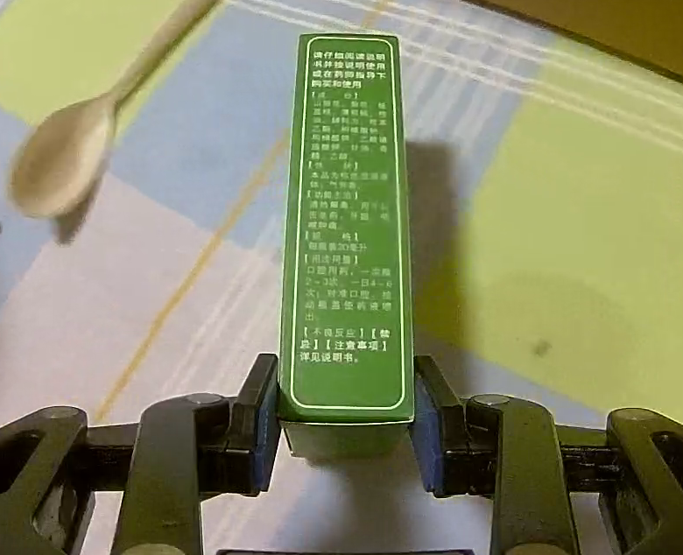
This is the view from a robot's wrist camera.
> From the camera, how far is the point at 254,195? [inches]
9.4 in
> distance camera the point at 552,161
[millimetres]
219 mm
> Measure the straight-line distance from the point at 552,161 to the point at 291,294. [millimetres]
128 mm
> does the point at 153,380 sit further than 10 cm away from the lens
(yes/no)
yes
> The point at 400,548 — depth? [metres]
0.183 m
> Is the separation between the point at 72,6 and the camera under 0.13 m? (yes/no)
no
